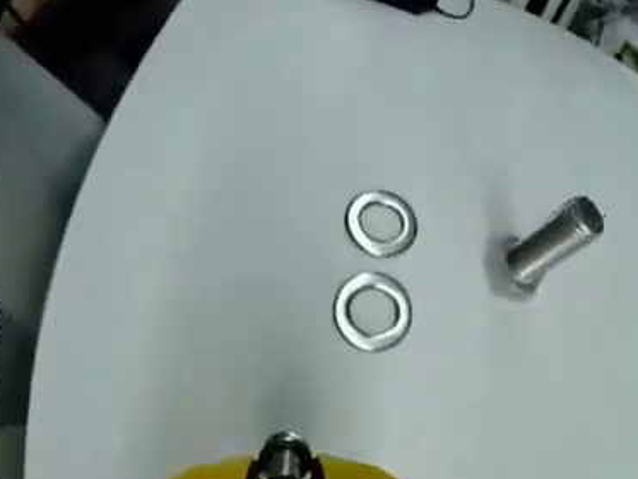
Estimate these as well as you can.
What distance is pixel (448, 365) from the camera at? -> 0.151m
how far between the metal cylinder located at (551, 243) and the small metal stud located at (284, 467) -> 0.140m
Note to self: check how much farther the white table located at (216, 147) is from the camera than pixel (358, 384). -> 0.048m
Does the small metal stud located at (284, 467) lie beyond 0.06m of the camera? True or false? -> true
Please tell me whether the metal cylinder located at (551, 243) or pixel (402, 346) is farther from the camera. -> pixel (402, 346)
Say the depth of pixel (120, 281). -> 0.156m
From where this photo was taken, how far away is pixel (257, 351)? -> 0.148m
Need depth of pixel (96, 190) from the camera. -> 0.178m
